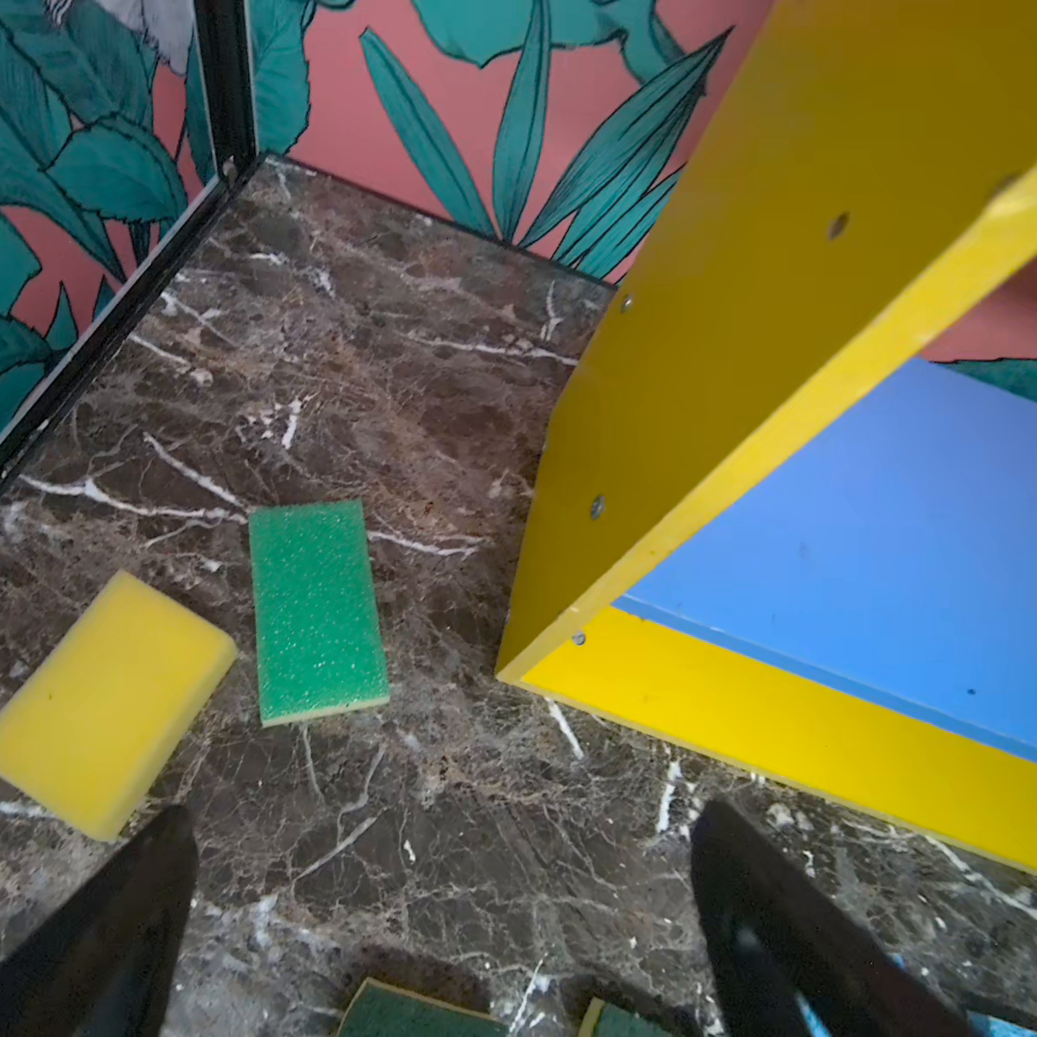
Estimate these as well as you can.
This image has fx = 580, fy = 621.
Is it untrue that the green sponge located at (308, 545) is not right of the yellow sponge located at (84, 736)?
yes
A hand sweeping in sideways from the left side of the frame would come level with which one first, the green sponge located at (308, 545) or the yellow sponge located at (84, 736)?
the yellow sponge
